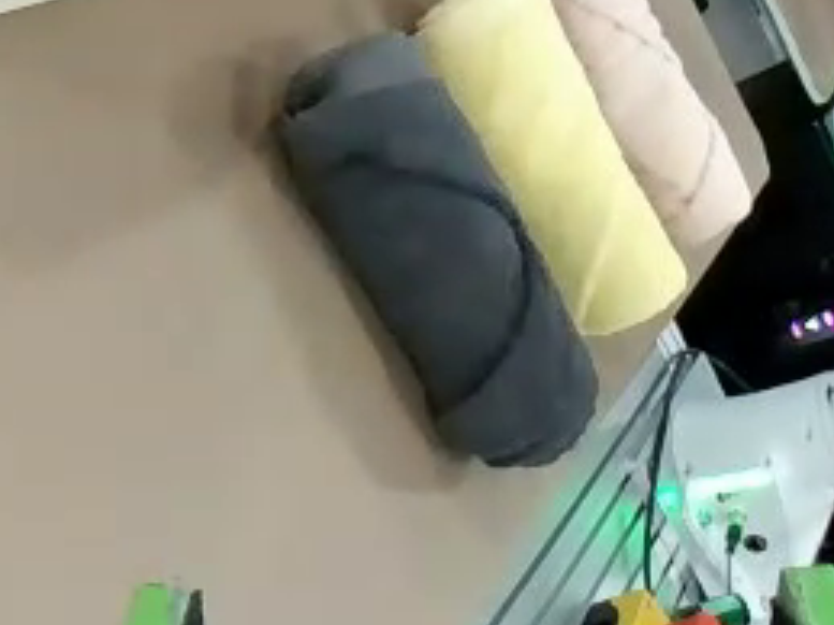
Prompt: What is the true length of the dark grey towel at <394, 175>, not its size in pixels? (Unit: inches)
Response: About 8.0 inches

